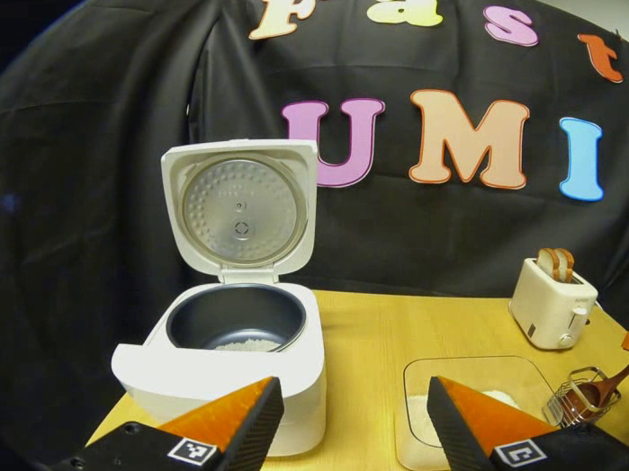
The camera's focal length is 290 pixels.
Prompt: Would the rice cooker at (224,363) be more than 60 cm from the camera in this shot?
1. No 2. Yes
Response: 1

Prompt: What's the camera depth reading for point (142,334)?
1. 36.9 cm 2. 139.7 cm 3. 71.8 cm 4. 18.9 cm
Response: 3

Prompt: Straight-line distance, point (359,385) to the rice cooker at (224,363)?
1. 15.4 cm 2. 8.7 cm 3. 27.3 cm 4. 4.9 cm
Response: 3

Prompt: Depth to point (359,385), please.
1. 74.0 cm 2. 40.2 cm
Response: 2

